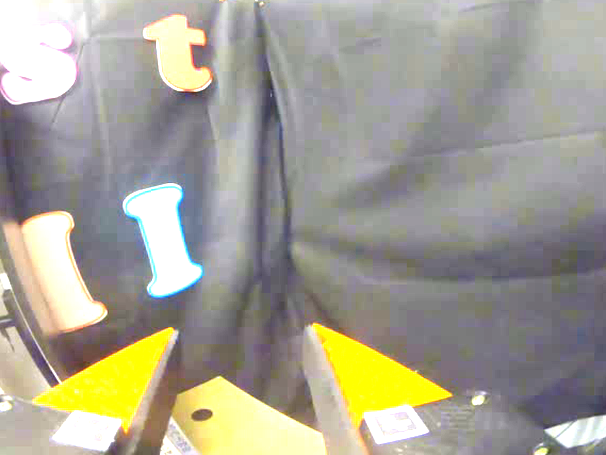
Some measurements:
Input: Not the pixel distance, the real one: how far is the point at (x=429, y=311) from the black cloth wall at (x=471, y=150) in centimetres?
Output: 40.0
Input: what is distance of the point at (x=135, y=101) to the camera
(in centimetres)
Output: 67.9
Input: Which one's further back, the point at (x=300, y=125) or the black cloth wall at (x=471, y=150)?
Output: point at (x=300, y=125)
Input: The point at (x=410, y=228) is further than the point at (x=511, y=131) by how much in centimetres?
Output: 15.5
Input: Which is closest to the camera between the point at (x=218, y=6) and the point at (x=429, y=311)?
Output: point at (x=429, y=311)
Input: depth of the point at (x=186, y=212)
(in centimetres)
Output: 77.2
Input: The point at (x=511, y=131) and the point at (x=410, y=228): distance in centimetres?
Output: 31.7
